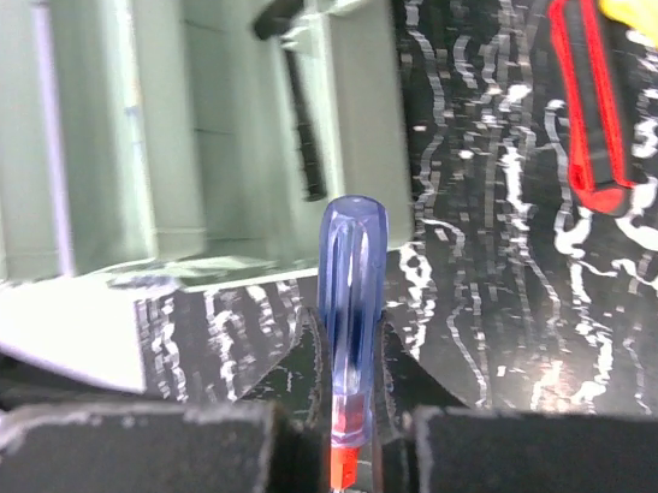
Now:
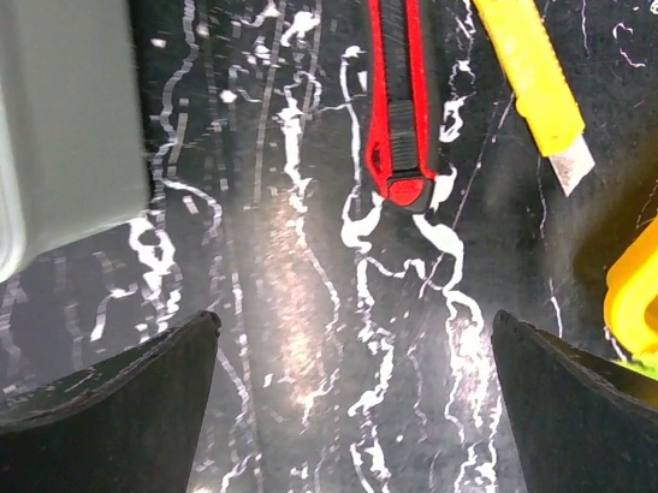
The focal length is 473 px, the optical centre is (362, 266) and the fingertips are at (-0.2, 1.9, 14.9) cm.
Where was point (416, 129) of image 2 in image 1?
[609, 149]
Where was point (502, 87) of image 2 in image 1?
out of view
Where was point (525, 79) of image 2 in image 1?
out of view
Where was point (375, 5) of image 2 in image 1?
[568, 66]
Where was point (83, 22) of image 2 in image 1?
[378, 123]
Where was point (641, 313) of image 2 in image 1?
out of view
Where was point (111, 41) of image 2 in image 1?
[392, 134]
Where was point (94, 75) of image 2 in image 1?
[383, 153]
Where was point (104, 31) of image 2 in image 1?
[388, 127]
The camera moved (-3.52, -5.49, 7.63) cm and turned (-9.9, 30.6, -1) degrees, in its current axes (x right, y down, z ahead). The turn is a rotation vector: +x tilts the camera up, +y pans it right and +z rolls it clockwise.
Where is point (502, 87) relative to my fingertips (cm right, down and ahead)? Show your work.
In image 1: out of view, so can't triangulate
Depth ≈ 23.0 cm
Right of the camera = (x - centre x) · depth / focal length = (502 - 362) · 23.0 / 473 = 6.8 cm
Down from the camera = (y - centre y) · depth / focal length = (87 - 266) · 23.0 / 473 = -8.7 cm
From the fingertips = (right, down, depth) - fingertips = (6.8, -8.7, 23.0) - (-0.2, 1.9, 14.9) = (7.0, -10.6, 8.1) cm
Would closing now pinch that exact spot? no
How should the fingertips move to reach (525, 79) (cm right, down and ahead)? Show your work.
In image 1: out of view, so can't triangulate
Depth ≈ 21.5 cm
Right of the camera = (x - centre x) · depth / focal length = (525 - 362) · 21.5 / 473 = 7.4 cm
Down from the camera = (y - centre y) · depth / focal length = (79 - 266) · 21.5 / 473 = -8.5 cm
From the fingertips = (right, down, depth) - fingertips = (7.4, -8.5, 21.5) - (-0.2, 1.9, 14.9) = (7.6, -10.4, 6.6) cm
Would closing now pinch that exact spot? no
